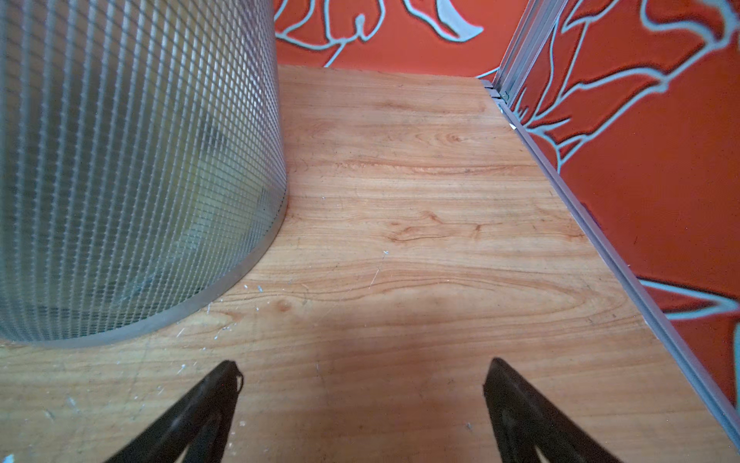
<question>Q: in the gripper's own frame, how should the end effector translate to align with the lined grey bin @ <142, 176>, in m?</question>
<answer>Left 0.085 metres / up 0.060 metres.</answer>
<question>Along the tool's pointing axis, how far past the tip is the lined grey bin @ <142, 176>, in m?</question>
<answer>Approx. 0.033 metres.</answer>
